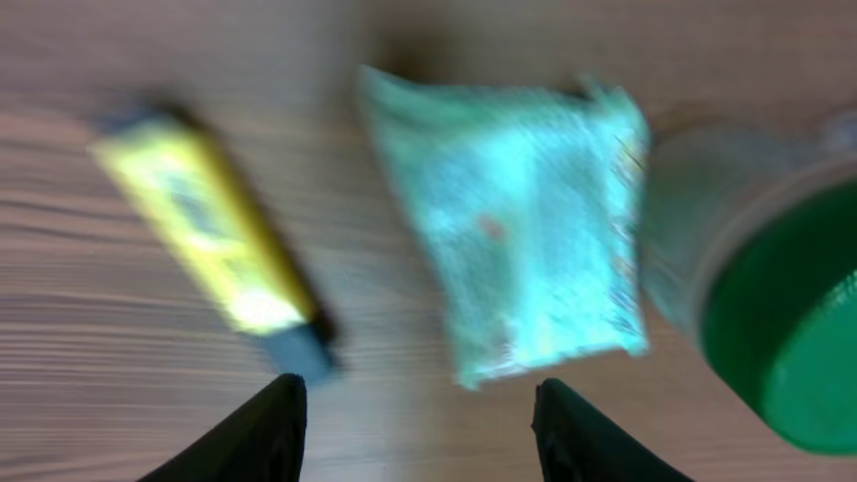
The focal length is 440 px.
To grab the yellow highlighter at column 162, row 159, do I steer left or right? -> left
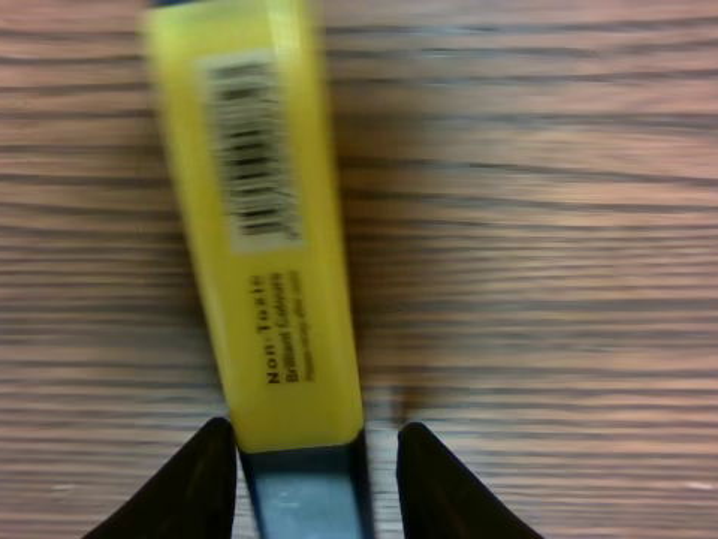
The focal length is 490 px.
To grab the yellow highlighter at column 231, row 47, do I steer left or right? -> left
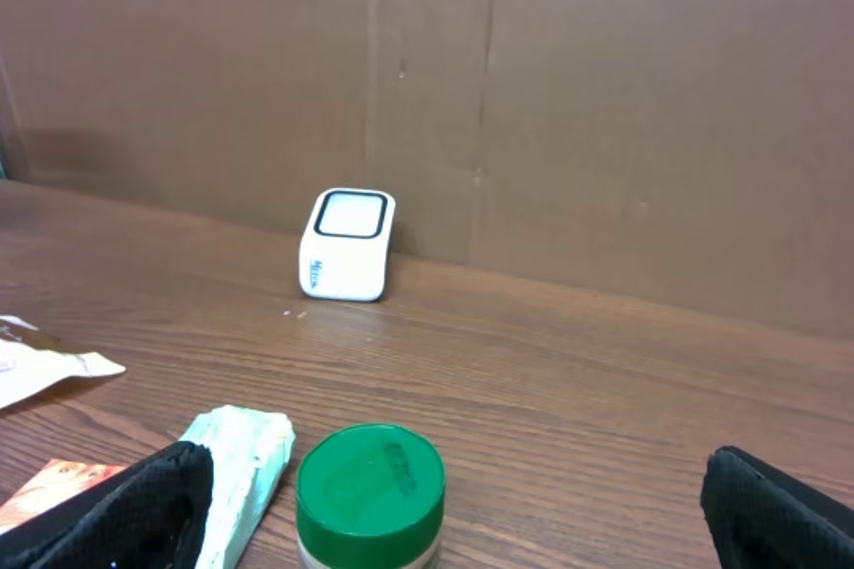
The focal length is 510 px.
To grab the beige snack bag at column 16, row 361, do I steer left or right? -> left
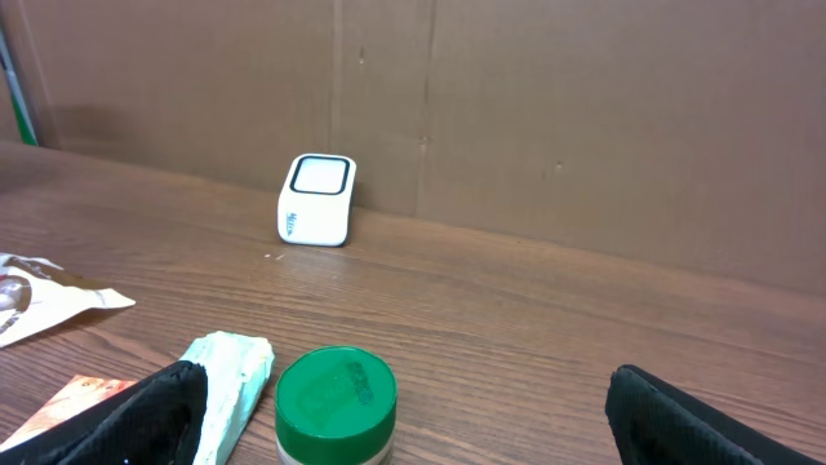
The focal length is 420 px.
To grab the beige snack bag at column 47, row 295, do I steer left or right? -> left
